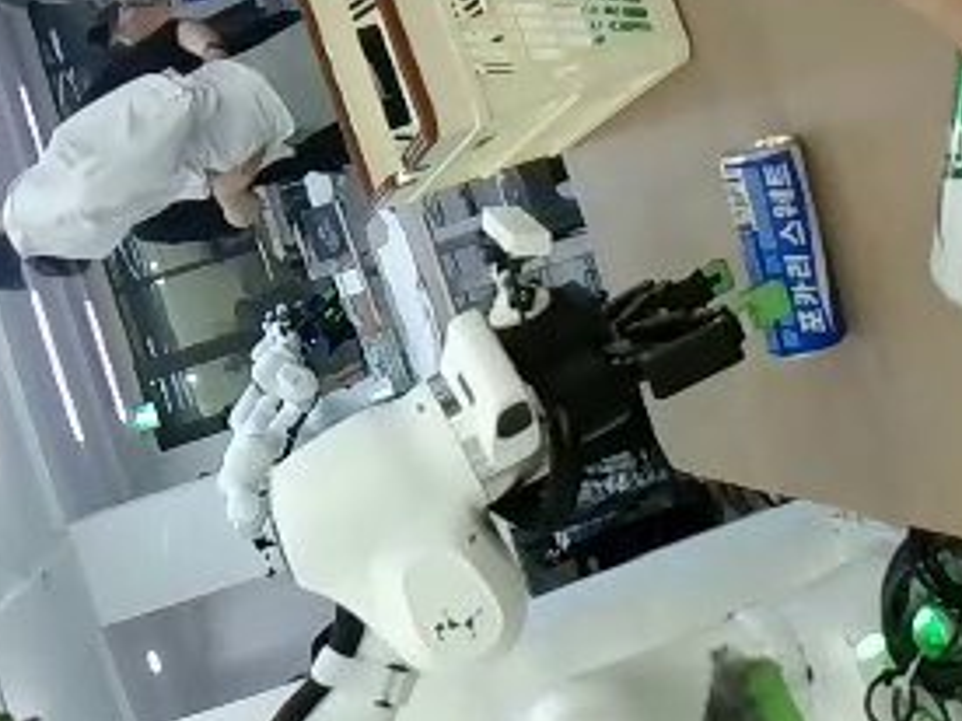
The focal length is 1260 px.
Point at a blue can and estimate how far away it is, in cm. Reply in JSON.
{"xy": [767, 187], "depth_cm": 75.3}
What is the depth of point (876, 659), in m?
1.00
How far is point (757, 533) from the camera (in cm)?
221.9
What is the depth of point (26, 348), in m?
5.78
